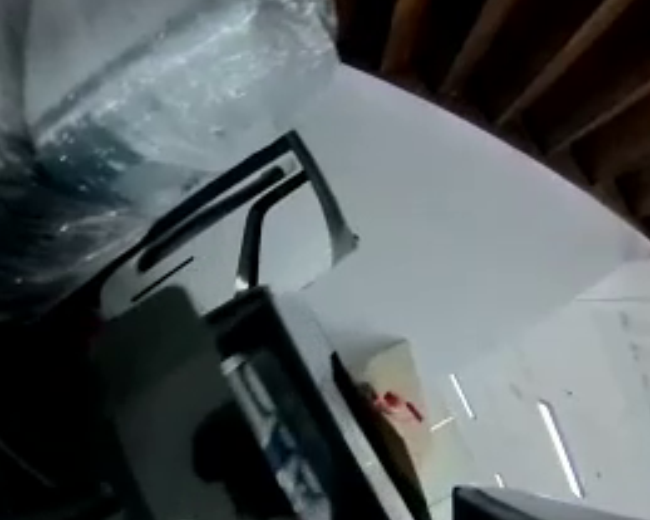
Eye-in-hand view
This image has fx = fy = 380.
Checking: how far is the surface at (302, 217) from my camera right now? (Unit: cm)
Close to 117.8 cm.
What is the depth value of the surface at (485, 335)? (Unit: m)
Its depth is about 1.716 m.
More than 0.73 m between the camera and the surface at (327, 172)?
Yes.
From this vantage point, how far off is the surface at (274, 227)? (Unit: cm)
About 116.6 cm from the camera.
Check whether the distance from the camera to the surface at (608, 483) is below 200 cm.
No.
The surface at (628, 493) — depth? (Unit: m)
2.651 m.
